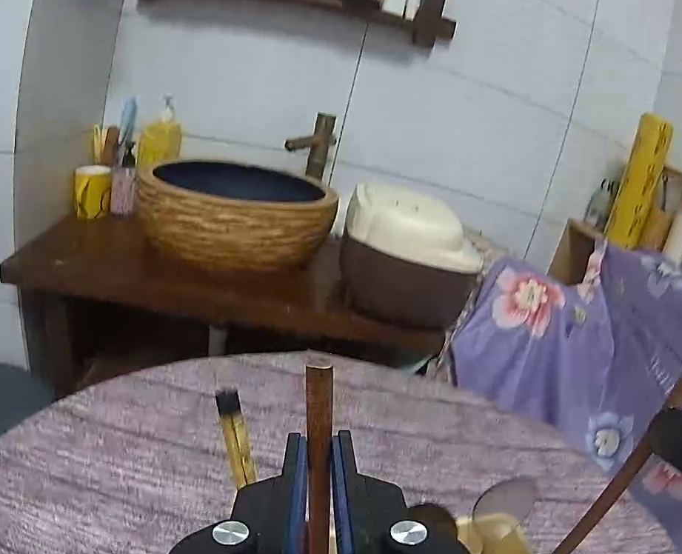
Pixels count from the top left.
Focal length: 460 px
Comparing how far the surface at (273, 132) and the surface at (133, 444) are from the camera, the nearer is the surface at (133, 444).
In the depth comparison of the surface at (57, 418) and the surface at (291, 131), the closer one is the surface at (57, 418).
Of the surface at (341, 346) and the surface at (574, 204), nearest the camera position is the surface at (341, 346).
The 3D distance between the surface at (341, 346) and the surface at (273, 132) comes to 56.7 centimeters.
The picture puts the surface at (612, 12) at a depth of 96.4 centimeters.
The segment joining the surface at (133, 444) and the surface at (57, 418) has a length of 8.8 centimeters.
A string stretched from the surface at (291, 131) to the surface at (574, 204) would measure 81.4 centimeters.
